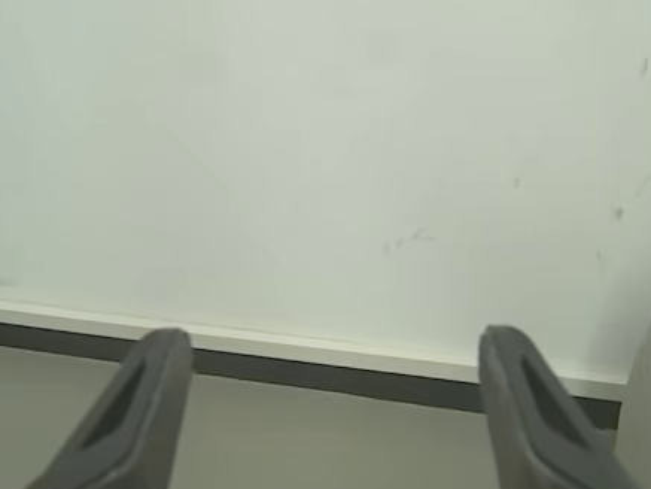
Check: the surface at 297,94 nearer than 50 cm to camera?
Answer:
No
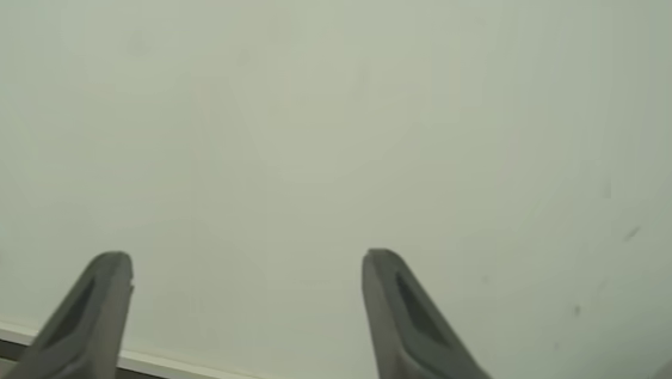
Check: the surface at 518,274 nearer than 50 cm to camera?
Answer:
No
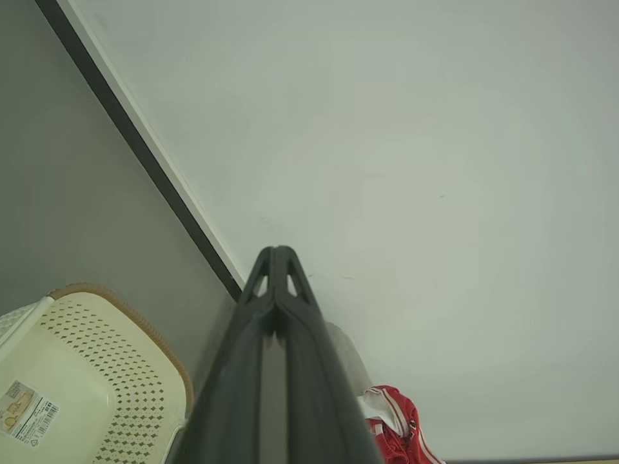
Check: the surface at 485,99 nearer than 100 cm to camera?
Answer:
Yes
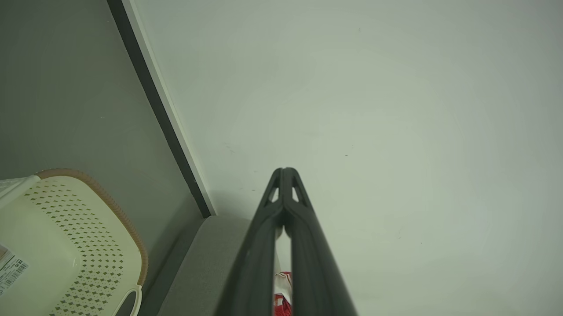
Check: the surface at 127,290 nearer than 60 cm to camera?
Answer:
Yes
